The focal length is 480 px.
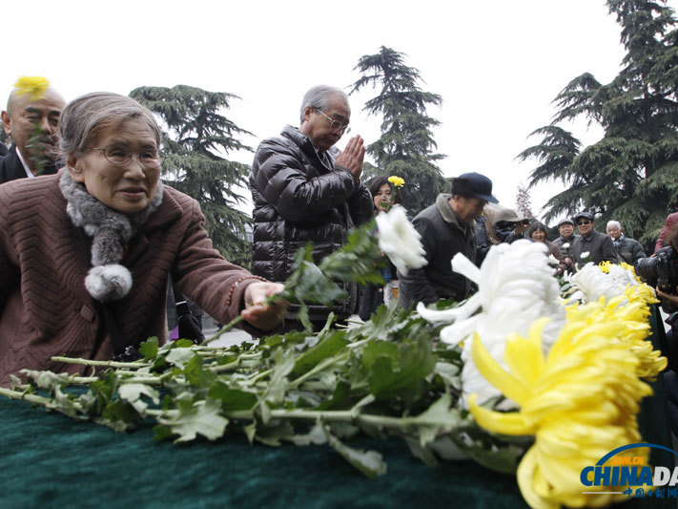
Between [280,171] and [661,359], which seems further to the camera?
[280,171]

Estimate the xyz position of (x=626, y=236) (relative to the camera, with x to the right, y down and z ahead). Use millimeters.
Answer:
(11153, -704, 18350)

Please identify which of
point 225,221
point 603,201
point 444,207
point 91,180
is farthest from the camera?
point 603,201

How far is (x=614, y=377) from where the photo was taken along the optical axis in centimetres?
43

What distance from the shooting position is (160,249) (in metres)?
1.82

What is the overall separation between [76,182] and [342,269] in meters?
1.33

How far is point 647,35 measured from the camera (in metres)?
20.5

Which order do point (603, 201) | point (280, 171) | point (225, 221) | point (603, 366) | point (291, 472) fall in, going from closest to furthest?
point (603, 366) → point (291, 472) → point (280, 171) → point (225, 221) → point (603, 201)

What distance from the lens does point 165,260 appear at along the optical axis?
71.3 inches

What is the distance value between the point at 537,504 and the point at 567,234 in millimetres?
9007

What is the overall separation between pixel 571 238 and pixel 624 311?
28.5ft

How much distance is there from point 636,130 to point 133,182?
2286cm

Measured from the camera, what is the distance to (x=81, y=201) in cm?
164

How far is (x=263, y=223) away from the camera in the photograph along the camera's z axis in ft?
9.08

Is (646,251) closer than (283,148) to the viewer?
No

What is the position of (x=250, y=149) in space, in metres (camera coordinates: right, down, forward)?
(-3.07, -3.64, 16.79)

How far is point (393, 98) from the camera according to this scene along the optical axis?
22.2 meters

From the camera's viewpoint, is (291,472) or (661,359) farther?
(661,359)

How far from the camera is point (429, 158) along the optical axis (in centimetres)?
2150

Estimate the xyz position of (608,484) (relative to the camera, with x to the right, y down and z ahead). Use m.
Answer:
(0.27, 0.23, 0.47)

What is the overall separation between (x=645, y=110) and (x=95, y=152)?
2390 centimetres

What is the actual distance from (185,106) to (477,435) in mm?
17188

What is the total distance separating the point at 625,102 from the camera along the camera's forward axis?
19737mm
